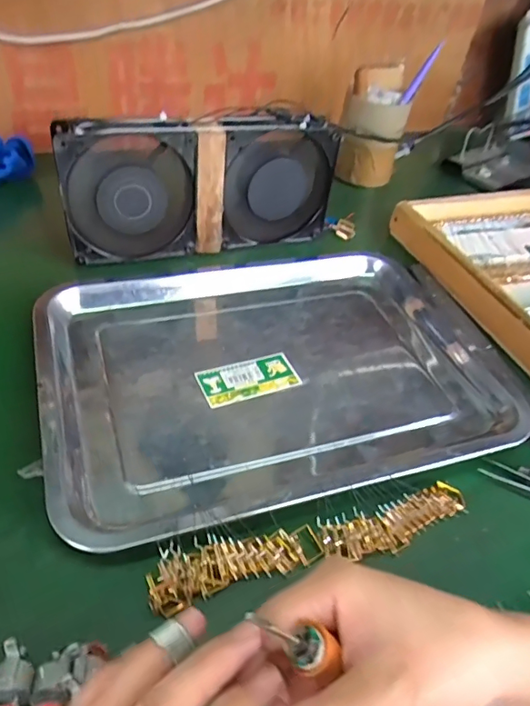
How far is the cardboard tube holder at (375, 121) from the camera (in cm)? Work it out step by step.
Opposite edges: (387, 64), (358, 186)
Physical size ≈ 16.1 cm
Size in pixels = √((387 − 358)² + (186 − 64)²) = 125 px
Focal length ≈ 510 px
Depth = focal length × physical size ÷ size in pixels = 510 × 16.1 ÷ 125 = 65.7 cm
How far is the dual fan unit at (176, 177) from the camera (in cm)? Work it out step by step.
Opposite edges: (60, 194), (334, 177)
Physical size ≈ 26.9 cm
Size in pixels = √((334 − 60)² + (194 − 177)²) = 275 px
Depth = focal length × physical size ÷ size in pixels = 510 × 26.9 ÷ 275 = 49.9 cm
